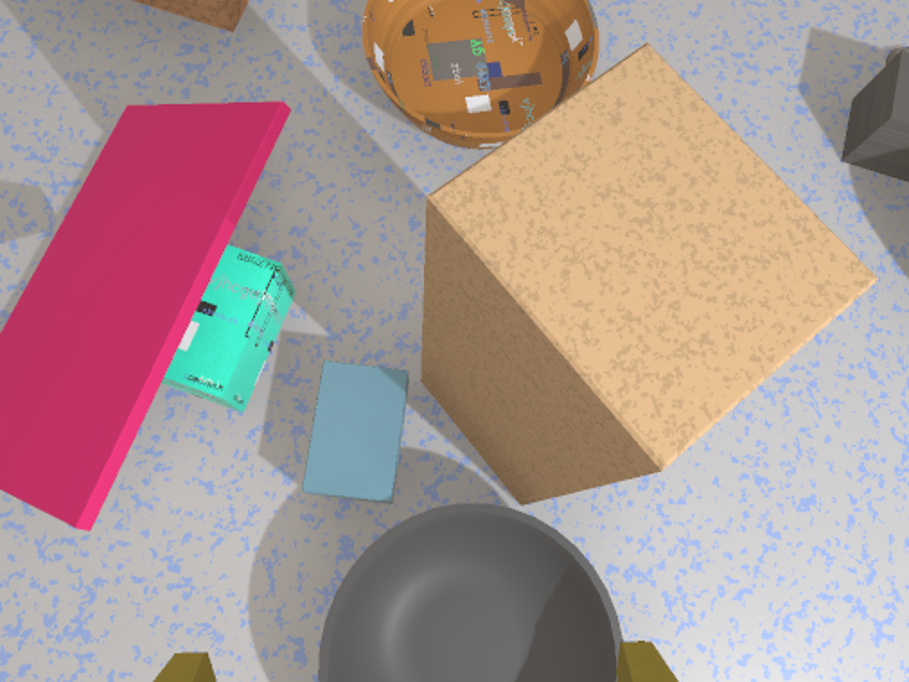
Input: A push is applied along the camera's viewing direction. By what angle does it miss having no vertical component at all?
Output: 74°
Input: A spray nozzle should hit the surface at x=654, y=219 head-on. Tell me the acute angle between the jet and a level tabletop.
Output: 90°
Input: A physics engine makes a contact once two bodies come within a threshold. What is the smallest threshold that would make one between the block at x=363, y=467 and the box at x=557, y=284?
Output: 5 mm
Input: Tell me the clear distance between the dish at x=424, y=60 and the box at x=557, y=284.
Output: 61 mm
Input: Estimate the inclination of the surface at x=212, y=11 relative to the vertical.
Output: 0°
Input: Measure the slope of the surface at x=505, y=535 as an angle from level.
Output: 57°
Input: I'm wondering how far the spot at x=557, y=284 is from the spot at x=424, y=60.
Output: 227 mm
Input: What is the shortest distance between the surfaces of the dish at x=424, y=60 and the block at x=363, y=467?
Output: 98 mm
